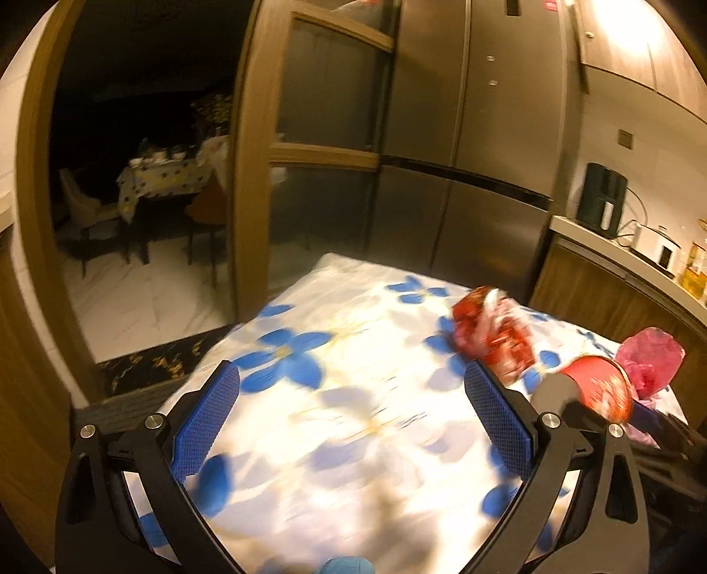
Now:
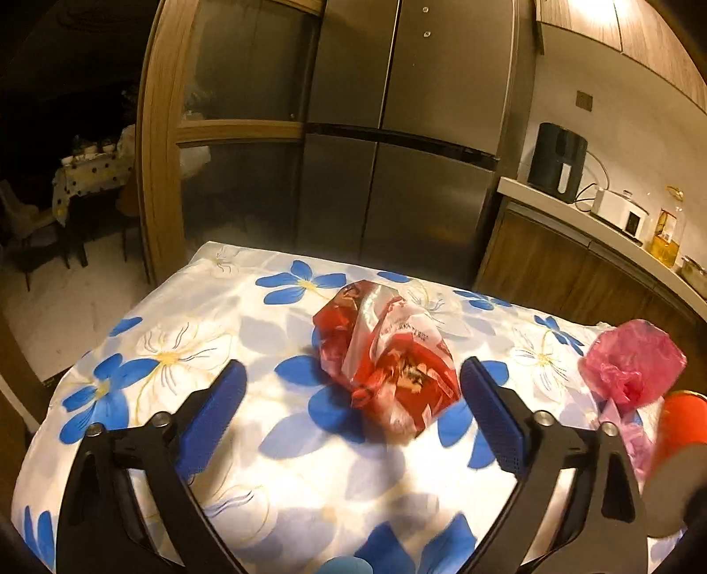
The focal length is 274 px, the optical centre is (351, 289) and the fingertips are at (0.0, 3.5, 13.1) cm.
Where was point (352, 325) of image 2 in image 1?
[477, 312]
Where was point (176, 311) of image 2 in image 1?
[329, 301]
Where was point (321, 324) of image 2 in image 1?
[456, 312]
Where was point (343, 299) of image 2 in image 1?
[471, 297]
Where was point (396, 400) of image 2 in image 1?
[508, 352]
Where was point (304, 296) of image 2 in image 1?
[425, 299]
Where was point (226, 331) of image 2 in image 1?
[380, 317]
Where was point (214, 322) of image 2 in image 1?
[367, 310]
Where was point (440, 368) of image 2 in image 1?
[525, 343]
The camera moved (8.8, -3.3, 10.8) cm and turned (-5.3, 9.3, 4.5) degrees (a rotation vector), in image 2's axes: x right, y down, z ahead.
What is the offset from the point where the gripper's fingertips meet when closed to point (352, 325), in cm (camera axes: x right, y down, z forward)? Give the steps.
In image 1: (477, 312)
Lens distortion: too large to triangulate
Depth: about 16.7 cm
Right of the camera = (x - centre x) * depth / focal length = (352 - 351) * 16.7 / 274 = 0.1 cm
Down from the camera = (y - centre y) * depth / focal length = (325 - 289) * 16.7 / 274 = 2.2 cm
From the fingertips = (right, down, depth) - fingertips = (0.1, 2.2, 16.7) - (0.0, 3.5, 13.1) = (0.1, -1.3, 3.6) cm
Is that point where the fingertips would close? no
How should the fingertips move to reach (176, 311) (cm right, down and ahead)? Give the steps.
In image 1: (329, 301)
Lens distortion: too large to triangulate
Depth: about 22.9 cm
Right of the camera: about -17.3 cm
Down from the camera: about 2.2 cm
From the fingertips = (right, down, depth) - fingertips = (-17.3, 2.2, 22.9) - (0.0, 3.5, 13.1) = (-17.3, -1.3, 9.8) cm
Is that point where the fingertips would close? no
